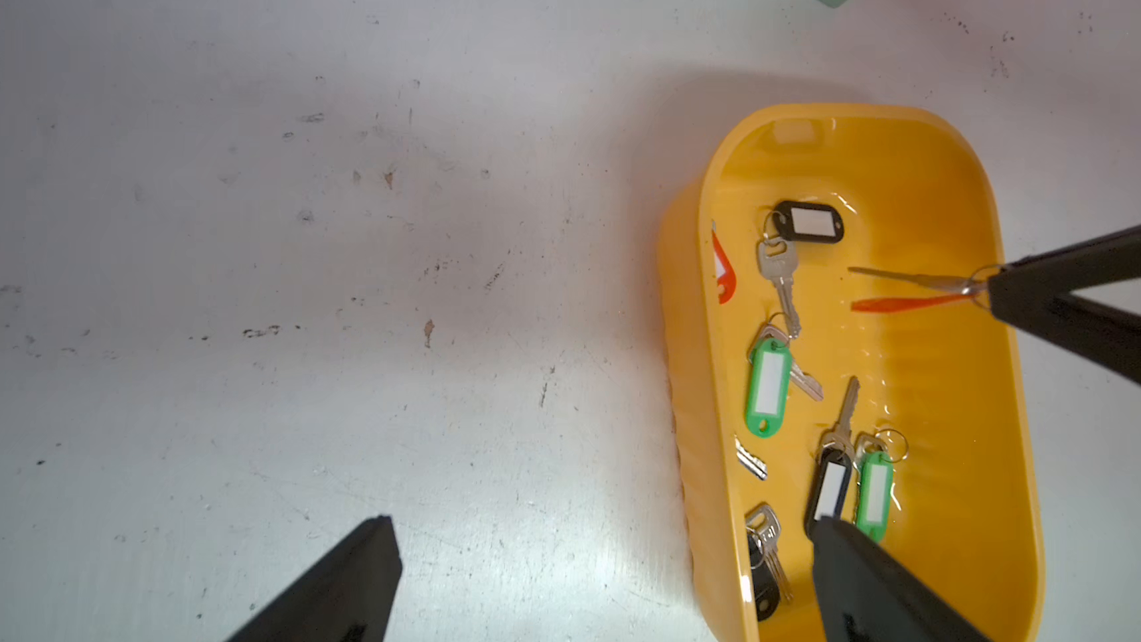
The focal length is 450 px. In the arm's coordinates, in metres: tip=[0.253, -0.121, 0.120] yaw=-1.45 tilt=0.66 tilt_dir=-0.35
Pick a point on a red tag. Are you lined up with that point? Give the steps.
Red tag: pixel (893, 302)
Where the gripper would land if lowered straight down: (520, 442)
Offset right in the picture ≈ 0.209 m
Offset up in the picture ≈ 0.062 m
Picture right, in the arm's axes = (cos(yaw), sin(yaw)) = (cos(-1.45), sin(-1.45)) = (0.121, -0.993)
Picture up, in the arm's axes = (-sin(yaw), cos(yaw)) = (0.993, 0.121)
Move = offset right × picture right + offset up × picture up = 0.209 × (0.121, -0.993) + 0.062 × (0.993, 0.121) = (0.087, -0.200) m
Goal = tip + move = (0.253, -0.121) + (0.087, -0.200) = (0.340, -0.321) m
Distance to move = √(0.087² + (-0.200)²) = 0.218 m
Lined up (within 0.02 m)? 0.218 ≥ 0.02, so no
